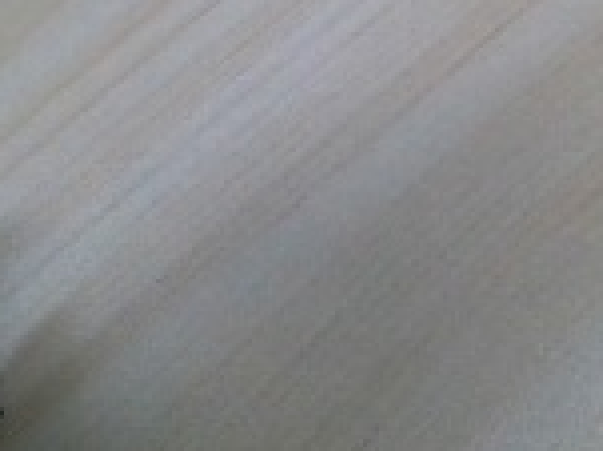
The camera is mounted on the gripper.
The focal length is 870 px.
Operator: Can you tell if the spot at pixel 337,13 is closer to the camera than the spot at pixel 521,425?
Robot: No
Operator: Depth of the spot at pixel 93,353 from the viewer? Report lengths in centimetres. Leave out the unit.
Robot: 10.1
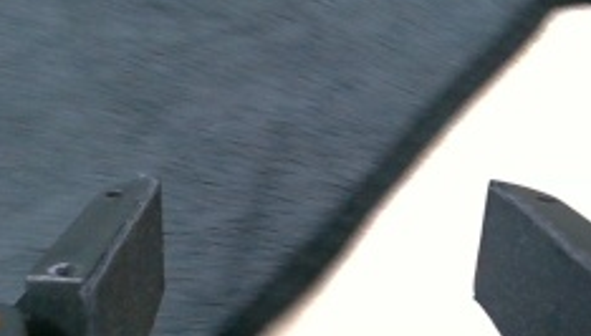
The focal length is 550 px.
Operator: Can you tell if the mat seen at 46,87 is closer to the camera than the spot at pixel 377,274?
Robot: No
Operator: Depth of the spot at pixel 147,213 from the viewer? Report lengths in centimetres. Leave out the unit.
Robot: 8.9
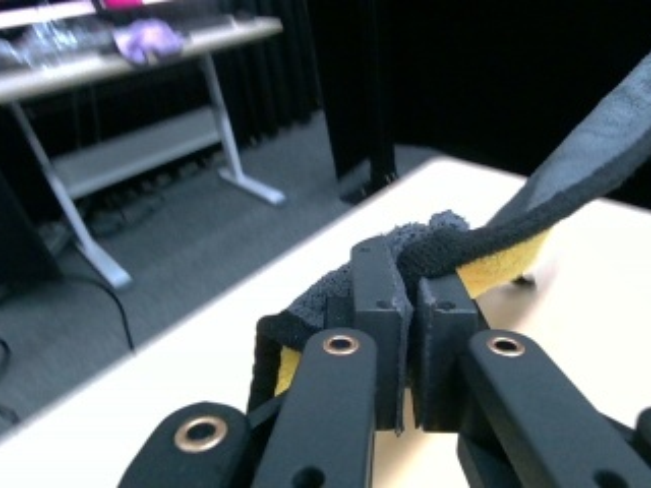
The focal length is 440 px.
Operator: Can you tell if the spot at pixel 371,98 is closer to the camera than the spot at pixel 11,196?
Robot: No
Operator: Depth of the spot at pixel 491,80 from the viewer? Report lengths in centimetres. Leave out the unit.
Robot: 123.2
